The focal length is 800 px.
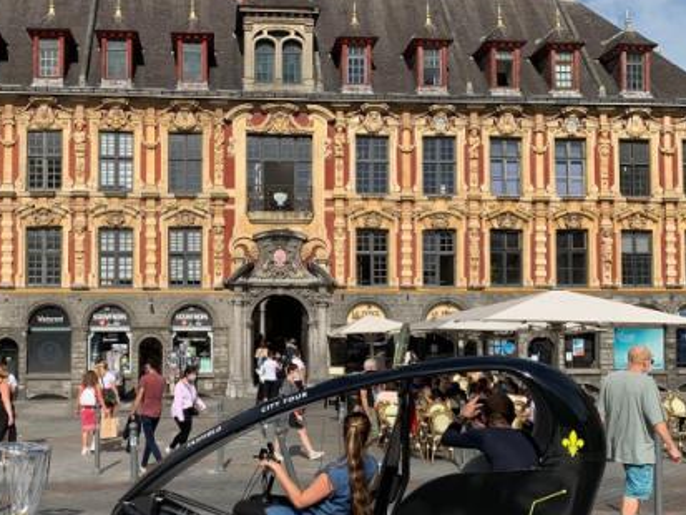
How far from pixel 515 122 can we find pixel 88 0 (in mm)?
17844

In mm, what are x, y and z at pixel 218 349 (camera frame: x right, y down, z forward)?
(-4512, 3339, 28571)

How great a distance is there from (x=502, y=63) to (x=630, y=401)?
2580 cm

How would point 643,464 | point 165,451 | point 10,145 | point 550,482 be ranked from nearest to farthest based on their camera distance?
point 550,482 → point 643,464 → point 165,451 → point 10,145

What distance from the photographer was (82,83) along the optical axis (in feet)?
94.7

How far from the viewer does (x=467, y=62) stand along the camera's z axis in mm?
32897

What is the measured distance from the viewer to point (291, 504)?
16.9ft

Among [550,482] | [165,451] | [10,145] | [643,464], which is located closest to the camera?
[550,482]

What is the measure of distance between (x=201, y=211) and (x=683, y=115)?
62.5 ft

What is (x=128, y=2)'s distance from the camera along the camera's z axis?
109 ft

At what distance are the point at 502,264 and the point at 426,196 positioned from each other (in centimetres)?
391

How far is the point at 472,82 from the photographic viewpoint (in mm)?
32110

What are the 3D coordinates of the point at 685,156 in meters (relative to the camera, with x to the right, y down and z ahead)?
(13.25, -3.86, 32.85)

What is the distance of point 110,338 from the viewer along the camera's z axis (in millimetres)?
28225

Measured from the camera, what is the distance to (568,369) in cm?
3109

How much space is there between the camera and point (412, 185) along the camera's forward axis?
30.7 metres

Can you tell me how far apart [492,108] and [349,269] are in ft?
27.0

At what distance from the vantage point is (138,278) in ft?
93.5

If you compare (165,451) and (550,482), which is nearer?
(550,482)

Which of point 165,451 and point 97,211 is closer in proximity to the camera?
point 165,451

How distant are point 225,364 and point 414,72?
13.4 meters

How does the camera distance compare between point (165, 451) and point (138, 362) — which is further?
point (138, 362)

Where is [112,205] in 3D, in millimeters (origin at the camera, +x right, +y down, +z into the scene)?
(-8417, -1919, 28680)
